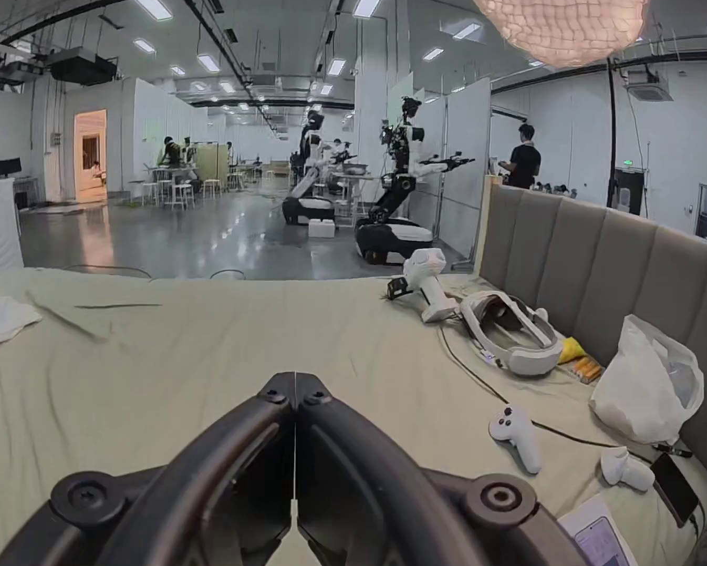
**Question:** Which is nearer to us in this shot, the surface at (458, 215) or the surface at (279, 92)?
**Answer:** surface at (458, 215)

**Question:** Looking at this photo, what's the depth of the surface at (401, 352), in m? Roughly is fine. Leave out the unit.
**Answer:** 0.6

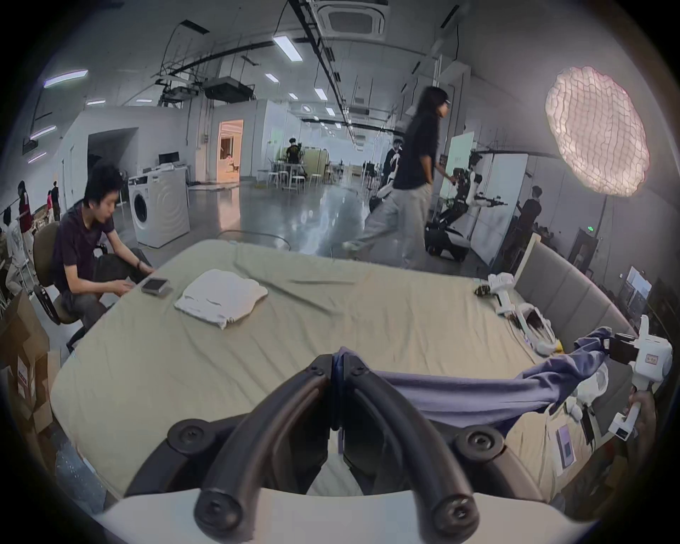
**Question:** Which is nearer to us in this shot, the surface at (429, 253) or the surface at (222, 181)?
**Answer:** surface at (429, 253)

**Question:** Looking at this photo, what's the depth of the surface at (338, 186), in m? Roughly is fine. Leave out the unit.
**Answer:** 6.0

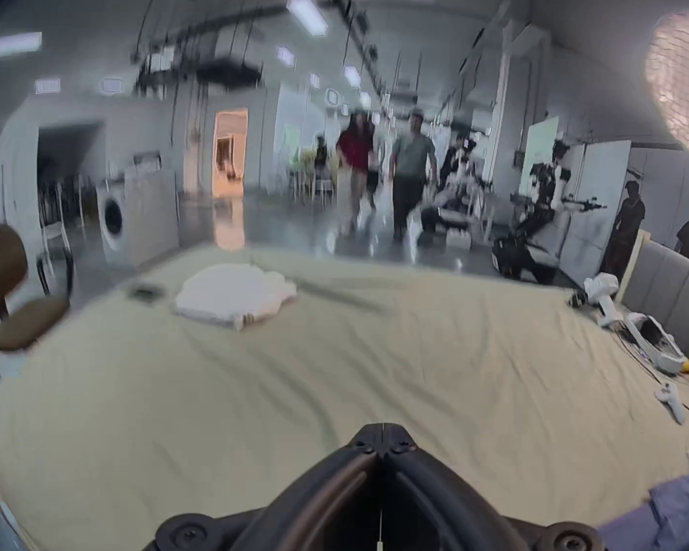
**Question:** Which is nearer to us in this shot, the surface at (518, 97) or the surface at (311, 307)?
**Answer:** surface at (311, 307)

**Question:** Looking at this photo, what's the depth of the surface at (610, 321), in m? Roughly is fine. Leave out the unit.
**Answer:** 0.6

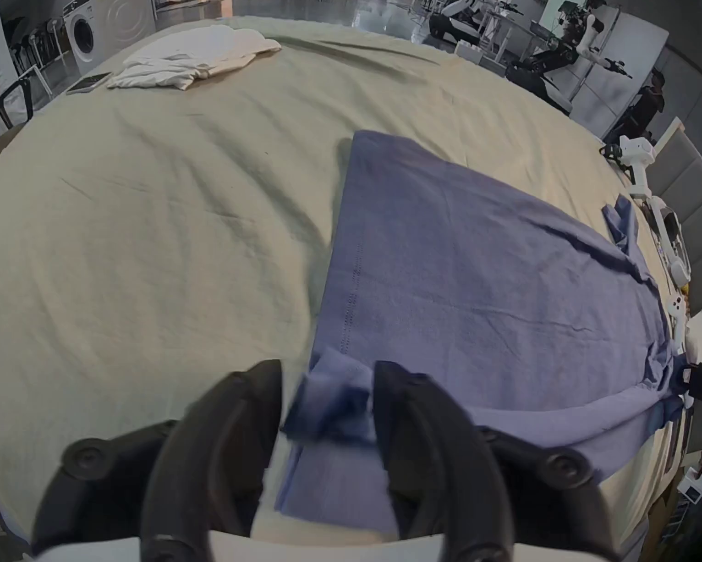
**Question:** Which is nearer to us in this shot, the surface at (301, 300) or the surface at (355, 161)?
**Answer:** surface at (301, 300)

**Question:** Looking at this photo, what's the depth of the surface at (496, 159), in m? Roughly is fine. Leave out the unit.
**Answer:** 0.3

